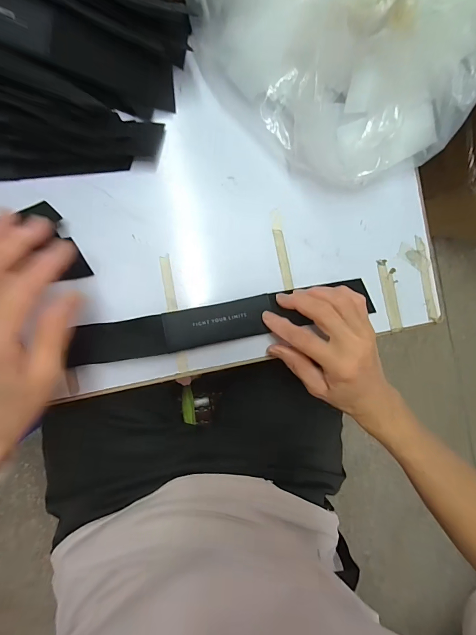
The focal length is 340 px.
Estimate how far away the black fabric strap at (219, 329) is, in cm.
32.7
